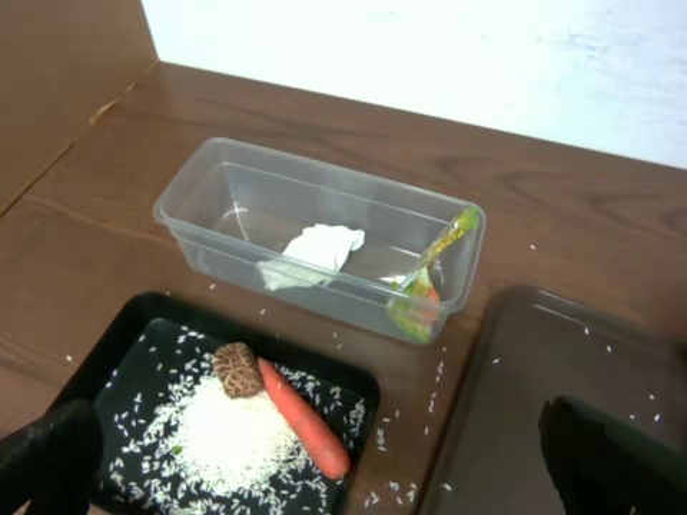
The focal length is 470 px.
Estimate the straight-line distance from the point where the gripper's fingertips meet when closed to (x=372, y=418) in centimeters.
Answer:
35.8

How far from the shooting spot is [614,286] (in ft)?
1.754

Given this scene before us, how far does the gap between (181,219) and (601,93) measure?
0.548 metres

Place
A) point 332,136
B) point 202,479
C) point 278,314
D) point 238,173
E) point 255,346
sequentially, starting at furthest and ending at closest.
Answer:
point 332,136 > point 238,173 > point 278,314 > point 255,346 > point 202,479

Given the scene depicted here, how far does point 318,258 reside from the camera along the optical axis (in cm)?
52.1

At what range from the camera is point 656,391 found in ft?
1.511

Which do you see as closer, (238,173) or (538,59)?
(238,173)

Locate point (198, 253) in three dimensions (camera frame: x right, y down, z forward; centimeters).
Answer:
(-15.5, -0.4, 49.0)

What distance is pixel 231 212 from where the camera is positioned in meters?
0.582

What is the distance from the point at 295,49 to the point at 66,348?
0.514 meters

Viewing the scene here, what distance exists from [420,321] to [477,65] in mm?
388

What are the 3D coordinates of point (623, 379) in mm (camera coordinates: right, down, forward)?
(276, 121, 467)

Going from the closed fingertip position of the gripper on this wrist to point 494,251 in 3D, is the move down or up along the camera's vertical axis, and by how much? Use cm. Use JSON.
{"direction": "up", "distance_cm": 4.1}

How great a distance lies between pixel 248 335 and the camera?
0.467m

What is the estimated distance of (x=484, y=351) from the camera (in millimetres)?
480

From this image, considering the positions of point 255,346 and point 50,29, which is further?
point 50,29

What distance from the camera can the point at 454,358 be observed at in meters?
0.478

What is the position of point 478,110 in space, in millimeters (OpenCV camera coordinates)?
(195, -213, 682)

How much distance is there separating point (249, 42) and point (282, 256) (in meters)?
0.449

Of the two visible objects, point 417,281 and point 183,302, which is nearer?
point 417,281

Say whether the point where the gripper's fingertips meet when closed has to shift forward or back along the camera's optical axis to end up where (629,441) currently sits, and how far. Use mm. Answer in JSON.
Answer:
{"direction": "back", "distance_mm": 21}

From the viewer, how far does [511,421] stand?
440 millimetres

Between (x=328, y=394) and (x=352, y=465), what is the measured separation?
0.069 m

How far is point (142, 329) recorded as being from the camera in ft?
1.575

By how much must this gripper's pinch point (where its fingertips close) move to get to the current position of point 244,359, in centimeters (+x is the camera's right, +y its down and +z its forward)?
(-9.0, 6.4, 34.5)

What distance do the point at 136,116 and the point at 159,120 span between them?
40mm

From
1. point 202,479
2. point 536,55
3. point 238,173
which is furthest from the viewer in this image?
point 536,55
